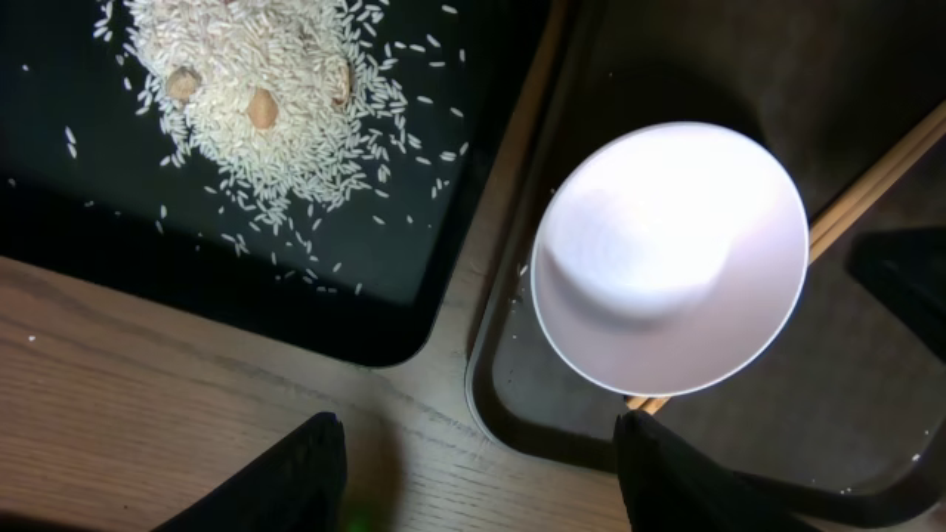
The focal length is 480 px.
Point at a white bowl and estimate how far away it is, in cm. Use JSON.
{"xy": [668, 268], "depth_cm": 24.4}
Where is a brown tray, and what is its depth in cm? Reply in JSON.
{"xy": [819, 421], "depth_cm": 28.1}
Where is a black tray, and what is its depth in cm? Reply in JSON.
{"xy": [104, 246], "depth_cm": 23.3}
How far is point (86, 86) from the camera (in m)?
0.21
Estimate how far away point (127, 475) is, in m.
0.27
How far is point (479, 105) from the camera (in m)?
0.23
